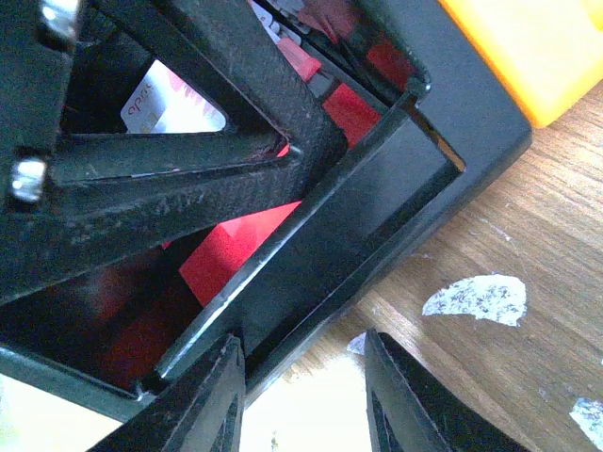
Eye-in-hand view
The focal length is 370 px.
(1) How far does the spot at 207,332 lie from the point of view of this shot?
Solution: approximately 0.089 m
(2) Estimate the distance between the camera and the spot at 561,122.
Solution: approximately 0.099 m
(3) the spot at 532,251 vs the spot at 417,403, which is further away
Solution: the spot at 532,251
